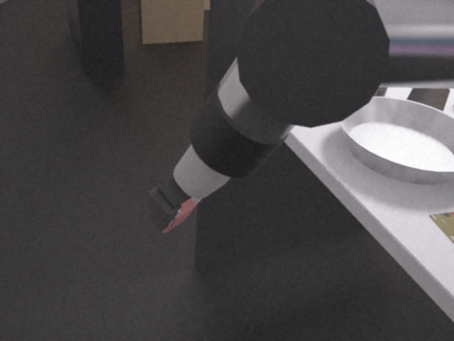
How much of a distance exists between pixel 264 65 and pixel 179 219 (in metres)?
0.225

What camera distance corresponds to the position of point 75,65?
278.6 cm

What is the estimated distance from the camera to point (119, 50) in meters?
2.647

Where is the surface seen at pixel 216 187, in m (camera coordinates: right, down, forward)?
(-0.009, 0.016, 0.374)

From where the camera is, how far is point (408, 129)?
0.793 metres

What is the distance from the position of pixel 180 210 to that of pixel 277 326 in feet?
3.451

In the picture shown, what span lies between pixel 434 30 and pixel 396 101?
0.613 metres

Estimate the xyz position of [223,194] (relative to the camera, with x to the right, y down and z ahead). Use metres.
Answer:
(-0.013, 0.076, 1.326)

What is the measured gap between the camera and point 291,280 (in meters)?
1.491

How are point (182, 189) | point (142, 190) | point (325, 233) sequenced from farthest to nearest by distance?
point (142, 190) → point (325, 233) → point (182, 189)

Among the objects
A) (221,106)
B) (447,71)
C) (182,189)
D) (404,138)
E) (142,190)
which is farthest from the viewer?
(142,190)

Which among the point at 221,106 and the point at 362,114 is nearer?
the point at 221,106

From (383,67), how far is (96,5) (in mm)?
2542

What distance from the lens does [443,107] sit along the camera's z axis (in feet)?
2.875

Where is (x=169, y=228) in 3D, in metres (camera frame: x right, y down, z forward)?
(-0.059, 0.059, 0.425)

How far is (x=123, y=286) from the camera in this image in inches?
55.35

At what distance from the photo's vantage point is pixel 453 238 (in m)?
0.564

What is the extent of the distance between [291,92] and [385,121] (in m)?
0.626

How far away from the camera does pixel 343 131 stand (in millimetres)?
697

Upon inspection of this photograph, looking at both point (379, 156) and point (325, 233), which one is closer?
point (379, 156)

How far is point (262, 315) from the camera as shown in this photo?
1.363 m

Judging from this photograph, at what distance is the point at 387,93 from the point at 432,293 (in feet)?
1.768

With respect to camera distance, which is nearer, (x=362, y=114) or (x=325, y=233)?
(x=362, y=114)
